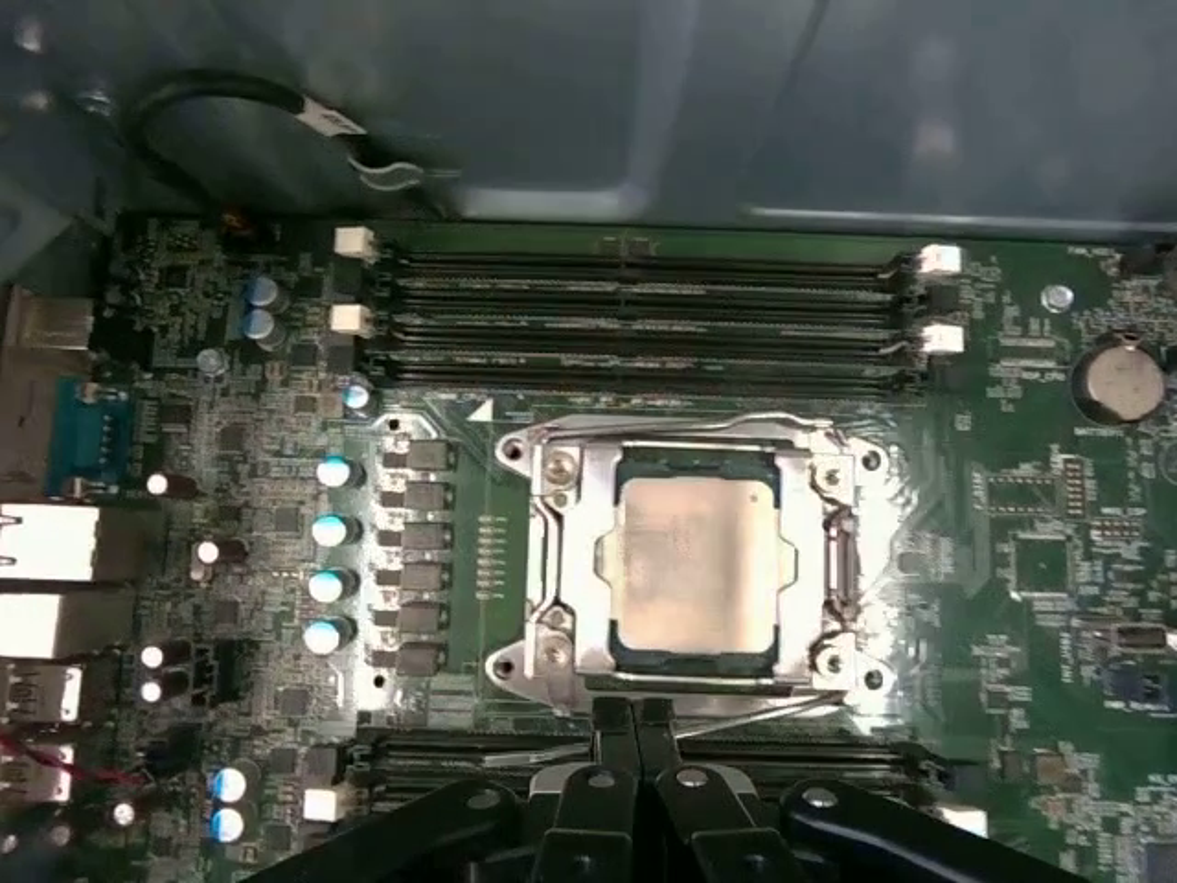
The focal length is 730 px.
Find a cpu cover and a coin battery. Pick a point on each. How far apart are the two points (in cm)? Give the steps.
Cpu cover: pixel (561, 552), depth ≈ 18.4 cm
Coin battery: pixel (1120, 383), depth ≈ 18.9 cm
Gap in the image plane ≈ 15.2 cm
Depth gap = 18.9 - 18.4 = 0.5 cm
Distance = sqrt(gap in the image plane^2 + depth gap^2) = sqrt(15.2^2 + 0.5^2) = 15.2 cm
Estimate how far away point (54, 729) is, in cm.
16.9
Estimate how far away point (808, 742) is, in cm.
18.2
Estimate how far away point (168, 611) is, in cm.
18.6
